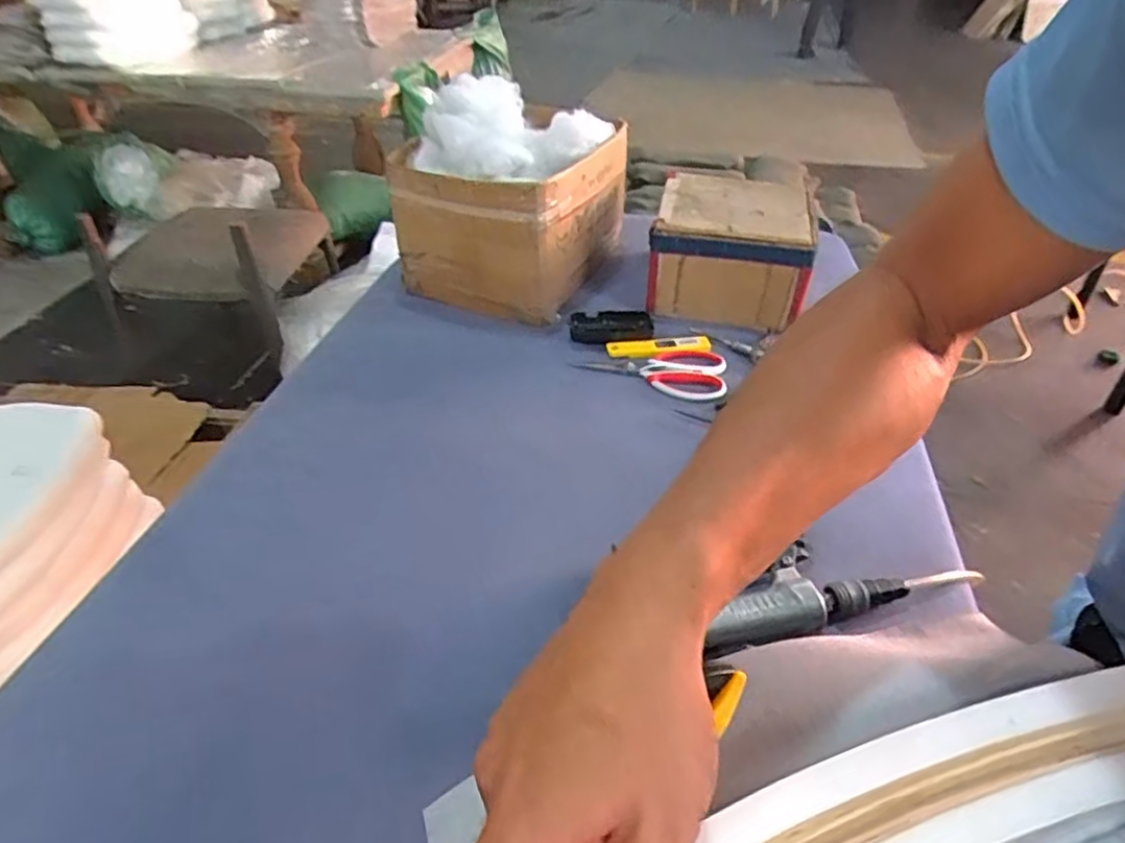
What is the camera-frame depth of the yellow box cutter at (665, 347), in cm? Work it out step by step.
Edges: (606, 351), (711, 343)
Actual span parallel to the image plane ≈ 13.4 cm
Apparent span = sqrt((711 - 606)^2 + (351 - 343)^2) = 105 px
Focal length ≈ 680 px
Distance = focal length * actual span / apparent span = 680 * 13.4 / 105 = 86.8 cm
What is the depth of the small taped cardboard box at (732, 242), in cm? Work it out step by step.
Edges: (649, 246), (817, 246)
Actual span parallel to the image plane ≈ 23.6 cm
Apparent span = 817 - 649 = 168 px
Distance = focal length * actual span / apparent span = 680 * 23.6 / 168 = 95.5 cm
